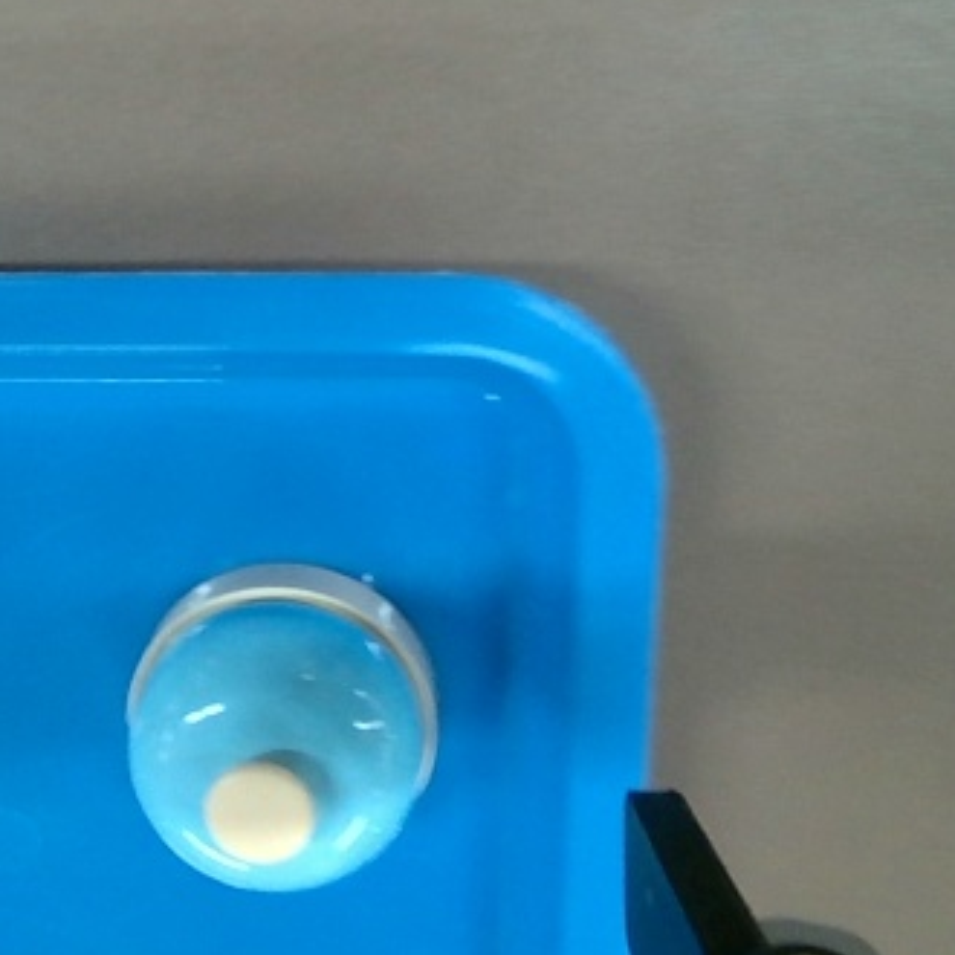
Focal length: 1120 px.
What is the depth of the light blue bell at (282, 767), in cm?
21.4
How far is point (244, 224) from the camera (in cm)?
22.5
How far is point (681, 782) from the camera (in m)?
0.245
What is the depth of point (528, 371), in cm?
19.5
